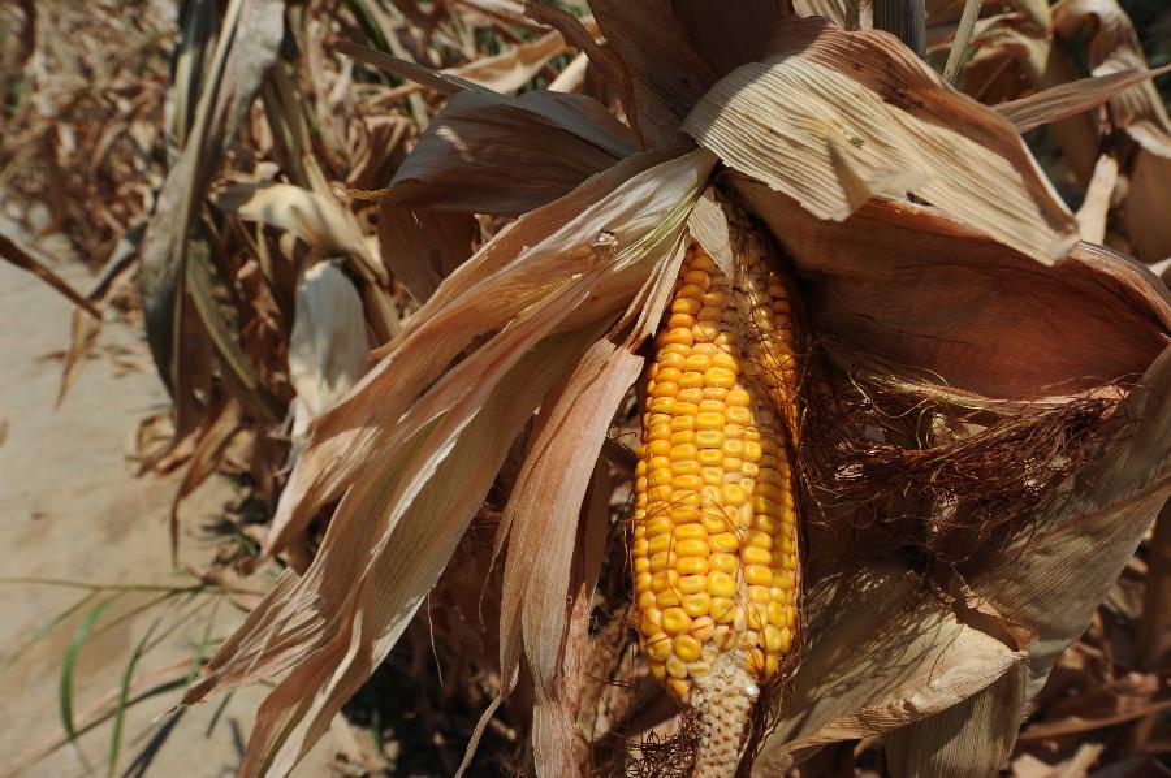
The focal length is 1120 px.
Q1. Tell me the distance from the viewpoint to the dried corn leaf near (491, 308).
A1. 344 mm

